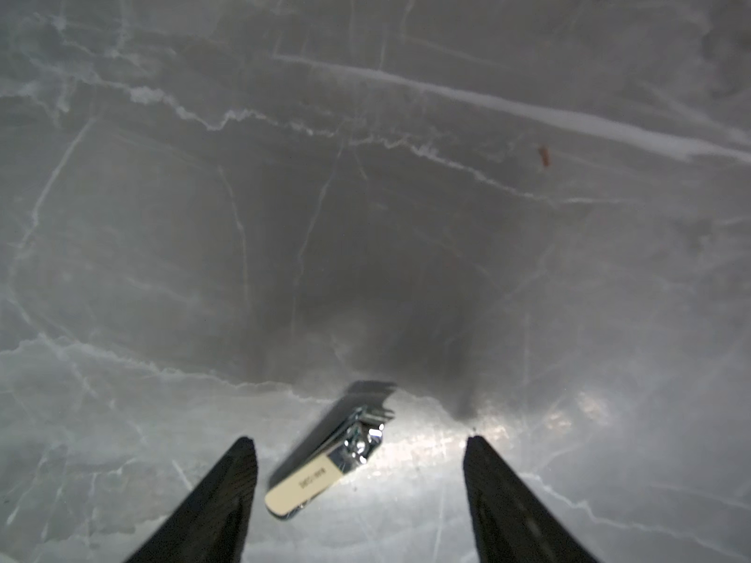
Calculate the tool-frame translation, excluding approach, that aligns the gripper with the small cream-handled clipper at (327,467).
left 0.7 cm, down 2.2 cm

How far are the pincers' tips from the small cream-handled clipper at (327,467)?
~2.5 cm

